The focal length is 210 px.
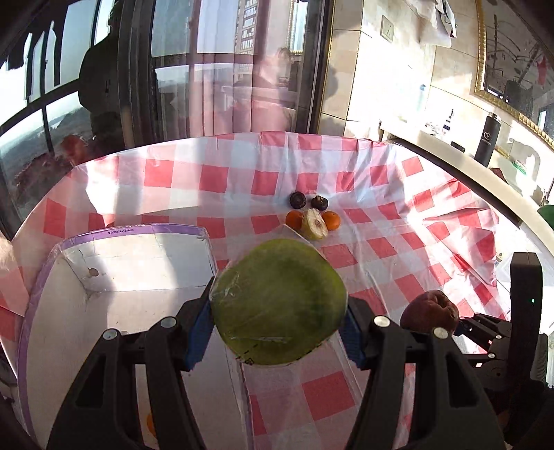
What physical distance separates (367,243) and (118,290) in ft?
1.525

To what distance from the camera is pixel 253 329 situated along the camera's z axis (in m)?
0.082

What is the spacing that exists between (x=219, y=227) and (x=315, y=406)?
0.344 metres

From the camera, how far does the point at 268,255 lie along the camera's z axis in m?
0.097

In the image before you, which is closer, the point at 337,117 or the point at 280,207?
the point at 280,207

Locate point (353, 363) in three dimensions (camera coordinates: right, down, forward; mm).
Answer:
(101, 178, 225)

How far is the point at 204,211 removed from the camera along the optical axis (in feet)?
1.337

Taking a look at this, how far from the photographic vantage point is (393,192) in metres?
0.512

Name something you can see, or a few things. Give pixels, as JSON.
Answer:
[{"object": "orange", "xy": [150, 423]}]

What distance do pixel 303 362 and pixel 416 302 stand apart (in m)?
0.153

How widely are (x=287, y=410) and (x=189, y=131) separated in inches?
26.81

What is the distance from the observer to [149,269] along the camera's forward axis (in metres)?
0.255

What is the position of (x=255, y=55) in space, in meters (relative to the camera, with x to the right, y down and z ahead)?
(-0.063, -0.525, 0.493)

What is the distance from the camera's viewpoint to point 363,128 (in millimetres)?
611

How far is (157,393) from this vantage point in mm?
40

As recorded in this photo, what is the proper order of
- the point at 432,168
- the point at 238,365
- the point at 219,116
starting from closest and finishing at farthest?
the point at 238,365 → the point at 432,168 → the point at 219,116

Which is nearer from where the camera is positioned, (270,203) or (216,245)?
(216,245)

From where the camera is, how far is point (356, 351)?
0.223 ft
